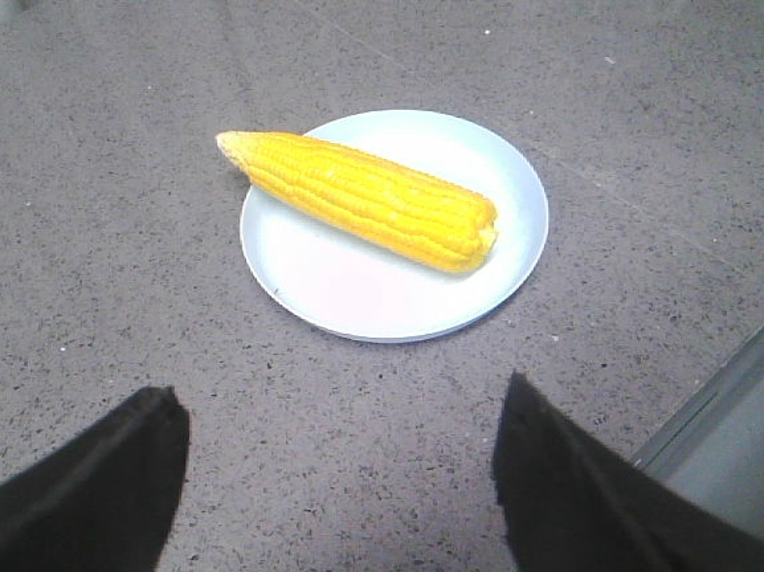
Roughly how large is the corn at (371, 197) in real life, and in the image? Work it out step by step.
Physical span ~ 18.3 cm
Opposite edges: (216, 137), (492, 244)
Apparent span = sqrt((492 - 216)**2 + (244 - 137)**2) = 296 px
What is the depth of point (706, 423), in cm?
32.0
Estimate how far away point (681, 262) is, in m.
0.37
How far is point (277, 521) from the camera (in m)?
0.31
